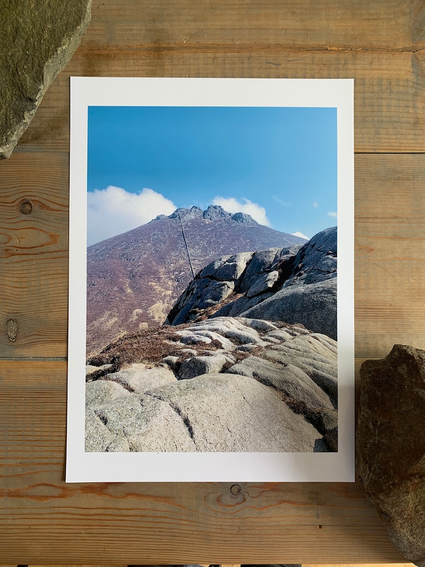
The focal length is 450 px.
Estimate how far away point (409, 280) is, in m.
0.480
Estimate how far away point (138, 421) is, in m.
0.461
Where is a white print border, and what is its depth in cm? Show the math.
Position in the image: (77, 281)
Endpoints: (208, 479), (211, 80)
Size in the image = sqrt((211 - 208)**2 + (479 - 80)**2) = 399 px
Physical size ~ 41.9 cm
Depth = focal length * physical size / size in the image = 450 * 41.9 / 399 = 47.3 cm
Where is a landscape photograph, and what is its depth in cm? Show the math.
Position in the image: (212, 281)
Endpoints: (210, 108), (212, 451)
Size in the image = sqrt((212 - 210)**2 + (451 - 108)**2) = 343 px
Physical size ~ 36.1 cm
Depth = focal length * physical size / size in the image = 450 * 36.1 / 343 = 47.4 cm
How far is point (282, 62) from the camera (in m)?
0.477
